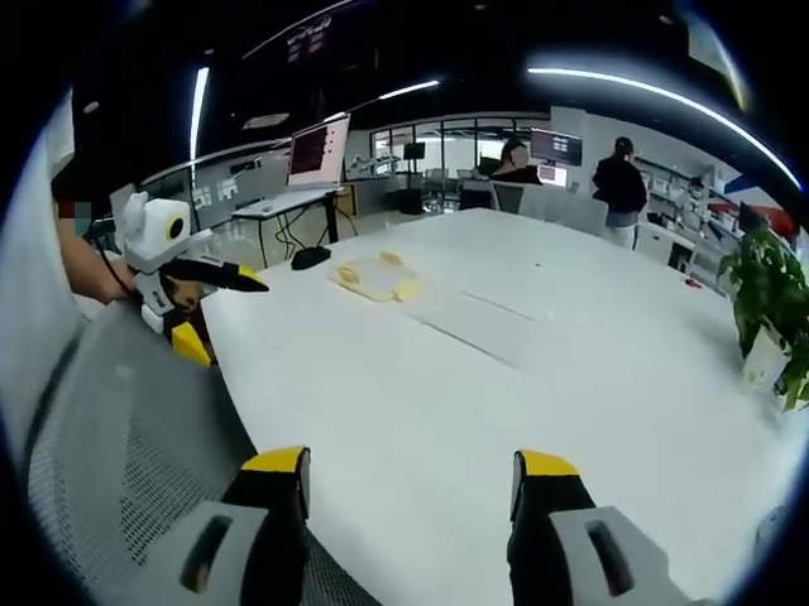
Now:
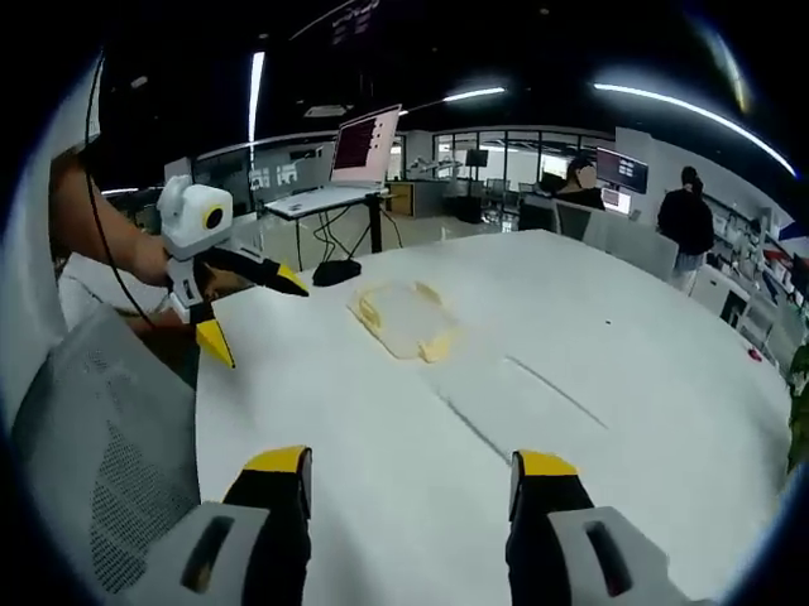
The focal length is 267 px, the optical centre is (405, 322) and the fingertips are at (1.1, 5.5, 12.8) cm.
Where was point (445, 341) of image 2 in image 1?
[411, 287]
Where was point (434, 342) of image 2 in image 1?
[402, 289]
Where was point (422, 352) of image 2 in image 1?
[395, 295]
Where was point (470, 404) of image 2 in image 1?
[440, 321]
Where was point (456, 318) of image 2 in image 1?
[417, 272]
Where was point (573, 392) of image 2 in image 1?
[519, 309]
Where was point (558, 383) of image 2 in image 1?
[508, 305]
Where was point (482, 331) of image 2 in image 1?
[438, 278]
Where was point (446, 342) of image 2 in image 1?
[412, 287]
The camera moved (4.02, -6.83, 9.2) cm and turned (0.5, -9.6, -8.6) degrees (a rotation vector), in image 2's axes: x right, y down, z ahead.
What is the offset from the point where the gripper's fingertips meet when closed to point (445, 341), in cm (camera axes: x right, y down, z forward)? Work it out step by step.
Same point in image 1: (411, 287)
Lens distortion: small
Corrected for the turn = (411, 287) rotated by (-0.5, 9.6, 8.6) degrees = (461, 293)
Disparity in y = 293 - 341 = -48 px
Pixels from centre = 293 - 322 = -29 px
Depth = (focal length * move down - pixels from centre * move ahead) / disparity = (267 * (-6.83) - (-29) * 9.2) / (-48) = (-1823.61 - (-266.8)) / (-48) = -1556.81 / (-48) = 32.4 cm
Right of the camera = (x - centre x) * depth / focal length = (445 - 405) * 32.4 / 267 = 4.9 cm
Down from the camera = (y - centre y) * depth / focal length = (341 - 322) * 32.4 / 267 = 2.3 cm
From the fingertips = (right, down, depth) - fingertips = (4.9, 2.3, 32.4) - (1.1, 5.5, 12.8) = (3.8, -3.2, 19.6) cm
Would the fingertips close on that exact spot? no
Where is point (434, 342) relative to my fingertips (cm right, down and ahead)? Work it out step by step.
Same point in image 1: (402, 289)
Lens distortion: small
Corrected for the turn = (402, 289) rotated by (-0.5, 9.6, 8.6) degrees = (452, 294)
Disparity in y = 294 - 342 = -48 px
Pixels from centre = 294 - 322 = -28 px
Depth = (focal length * move down - pixels from centre * move ahead) / disparity = (267 * (-6.83) - (-28) * 9.2) / (-48) = (-1823.61 - (-257.6)) / (-48) = -1566.01 / (-48) = 32.6 cm
Right of the camera = (x - centre x) * depth / focal length = (434 - 405) * 32.6 / 267 = 3.5 cm
Down from the camera = (y - centre y) * depth / focal length = (342 - 322) * 32.6 / 267 = 2.4 cm
From the fingertips = (right, down, depth) - fingertips = (3.5, 2.4, 32.6) - (1.1, 5.5, 12.8) = (2.4, -3.1, 19.8) cm
Would the fingertips close on that exact spot? no
